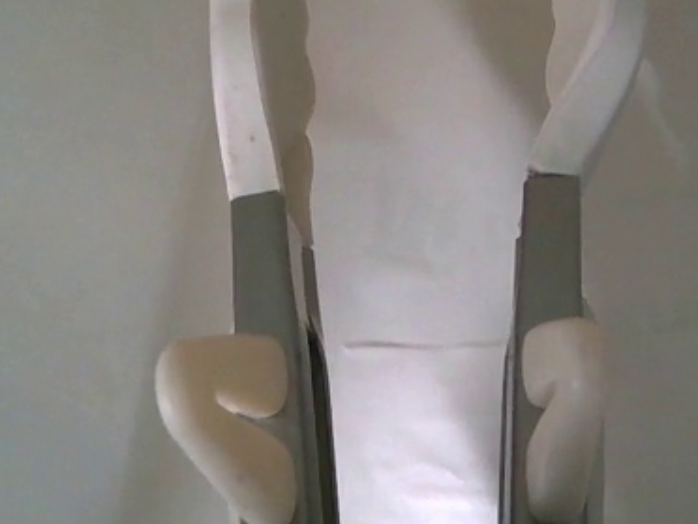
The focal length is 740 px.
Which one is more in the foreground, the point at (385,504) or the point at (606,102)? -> Looking at the point at (385,504) and the point at (606,102), the camera sits closer to the point at (606,102).
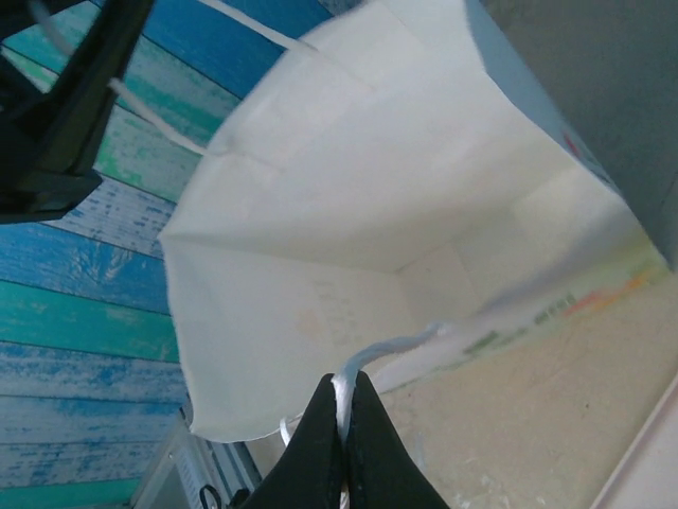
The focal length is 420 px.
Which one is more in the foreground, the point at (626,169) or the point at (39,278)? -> Looking at the point at (626,169) and the point at (39,278), the camera sits closer to the point at (626,169).
